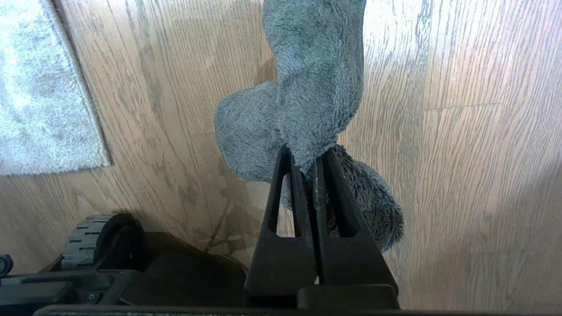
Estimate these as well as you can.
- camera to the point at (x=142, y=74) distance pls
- Somewhere near 43.6 cm.
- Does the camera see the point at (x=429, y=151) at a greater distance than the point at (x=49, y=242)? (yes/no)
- no
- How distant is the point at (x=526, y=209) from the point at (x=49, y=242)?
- Around 94.1 cm.
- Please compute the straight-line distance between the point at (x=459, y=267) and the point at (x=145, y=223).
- About 65.0 cm apart.
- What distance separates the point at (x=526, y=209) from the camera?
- 53.0 cm, roughly.
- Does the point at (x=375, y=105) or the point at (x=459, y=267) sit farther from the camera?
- The point at (x=459, y=267), by depth.
